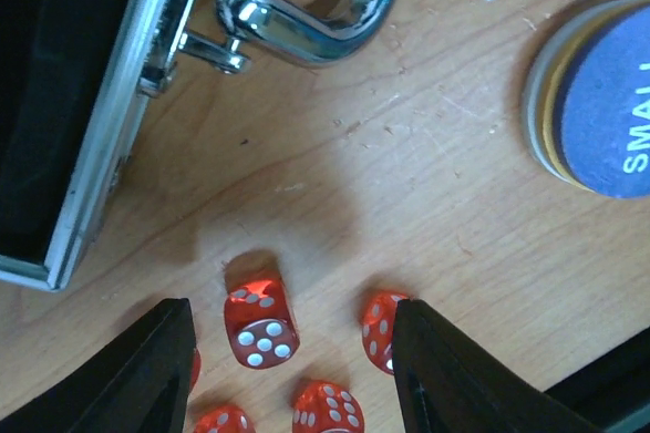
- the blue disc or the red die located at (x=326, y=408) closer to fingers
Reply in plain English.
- Between the blue disc and the red die located at (x=326, y=408), the end effector is closest to the red die.
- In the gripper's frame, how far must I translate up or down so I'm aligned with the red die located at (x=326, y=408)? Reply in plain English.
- The up/down move of the end effector in its own frame that lines it up with the red die located at (x=326, y=408) is 1.6 inches down.
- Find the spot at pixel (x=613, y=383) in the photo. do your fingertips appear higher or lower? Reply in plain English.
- The fingertips are higher in the photo.
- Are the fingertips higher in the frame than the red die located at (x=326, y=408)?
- Yes.
